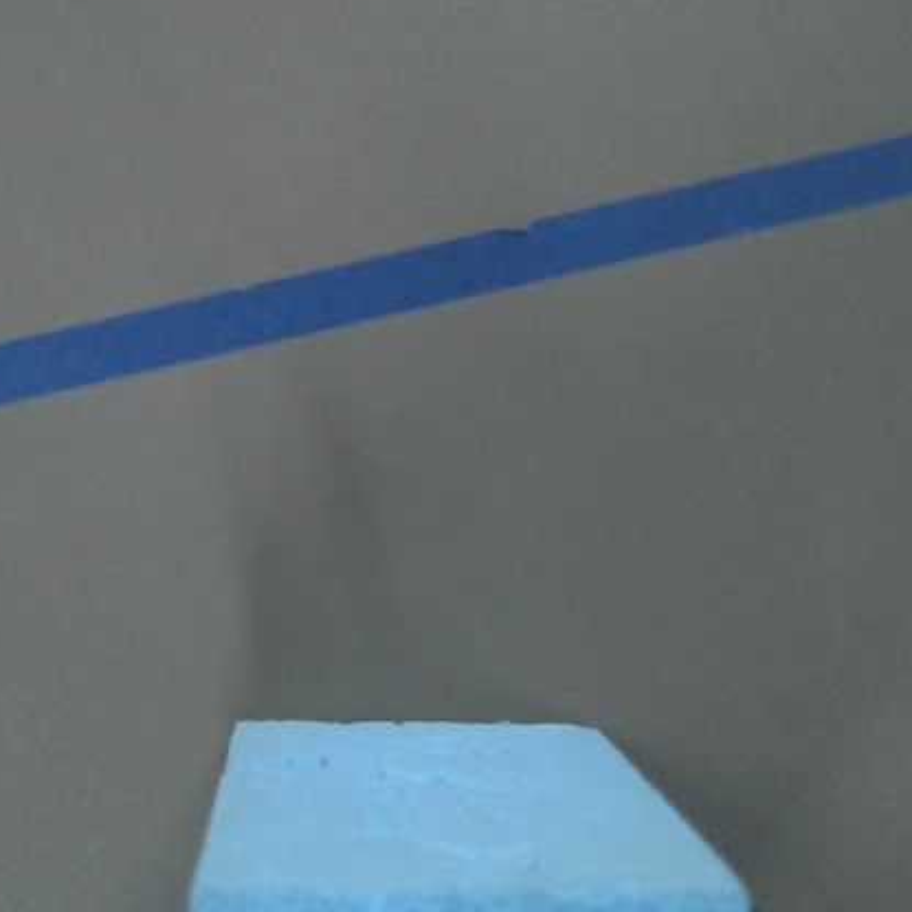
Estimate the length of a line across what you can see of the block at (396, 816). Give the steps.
Real size ~ 5.8 cm
Edge pixels: (212, 816), (680, 816)
Size in the image = 680 - 212 = 468 px
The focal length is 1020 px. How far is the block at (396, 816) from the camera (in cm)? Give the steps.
Depth = focal length * real size / size in the image = 1020 * 5.8 / 468 = 12.6 cm
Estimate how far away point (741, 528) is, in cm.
16.8
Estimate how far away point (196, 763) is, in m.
0.17
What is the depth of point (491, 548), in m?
0.17
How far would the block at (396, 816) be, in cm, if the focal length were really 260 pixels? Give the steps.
Depth = focal length * real size / size in the image = 260 * 5.8 / 468 = 3.2 cm
